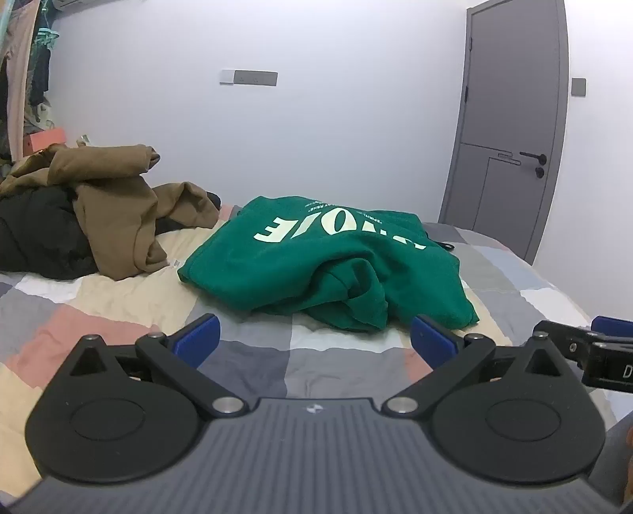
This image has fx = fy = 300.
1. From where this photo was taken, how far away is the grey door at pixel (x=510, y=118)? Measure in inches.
Roughly 50.9 inches
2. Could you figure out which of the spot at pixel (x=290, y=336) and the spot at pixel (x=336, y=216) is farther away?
The spot at pixel (x=336, y=216)
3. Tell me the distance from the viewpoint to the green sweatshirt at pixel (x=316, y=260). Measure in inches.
Roughly 15.0 inches
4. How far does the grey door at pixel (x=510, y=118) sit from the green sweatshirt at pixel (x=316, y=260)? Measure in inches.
Roughly 64.3 inches
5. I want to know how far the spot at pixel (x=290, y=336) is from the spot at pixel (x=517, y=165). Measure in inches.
Roughly 61.1 inches
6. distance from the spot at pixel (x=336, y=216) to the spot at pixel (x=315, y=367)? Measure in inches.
Roughly 11.3 inches
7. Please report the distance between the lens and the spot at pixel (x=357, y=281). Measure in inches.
Roughly 15.6 inches
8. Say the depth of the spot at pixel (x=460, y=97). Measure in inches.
Roughly 69.9 inches
